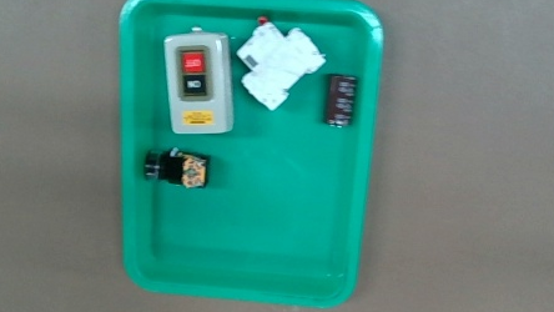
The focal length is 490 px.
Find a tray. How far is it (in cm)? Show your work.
Pixel: (271, 235)
Opposite edges: (121, 139), (371, 155)
Apparent size = sqrt((371 - 121)^2 + (155 - 139)^2) = 251 px
True size ≈ 26.3 cm
Depth = focal length * true size / apparent size = 490 * 26.3 / 251 = 51.3 cm
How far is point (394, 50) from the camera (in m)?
0.50
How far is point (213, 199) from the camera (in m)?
0.55
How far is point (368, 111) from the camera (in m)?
0.49
